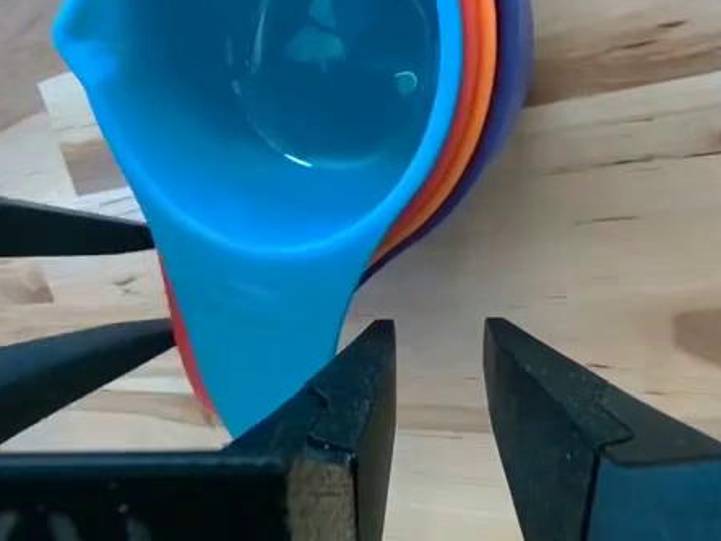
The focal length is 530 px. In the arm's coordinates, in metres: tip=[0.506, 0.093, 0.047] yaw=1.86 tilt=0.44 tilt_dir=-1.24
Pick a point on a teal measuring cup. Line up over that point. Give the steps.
Teal measuring cup: pixel (263, 64)
Going straight down, the gripper lands at: (503, 260)
Error right in the image ≈ -0.057 m
Error up in the image ≈ 0.053 m
Image right, in the arm's axes = (cos(yaw), sin(yaw)) = (cos(1.86), sin(1.86)) = (-0.285, 0.958)
Image up, in the arm's axes = (-sin(yaw), cos(yaw)) = (-0.958, -0.285)
Move = error right × image right + error up × image up = -0.057 × (-0.285, 0.958) + 0.053 × (-0.958, -0.285) = (-0.035, -0.070) m
Goal = tip + move = (0.506, 0.093) + (-0.035, -0.070) = (0.471, 0.023) m
Distance to move = √((-0.035)² + (-0.070)²) = 0.078 m
Lined up to begin with (within 0.02 m)? 0.078 ≥ 0.02, so no
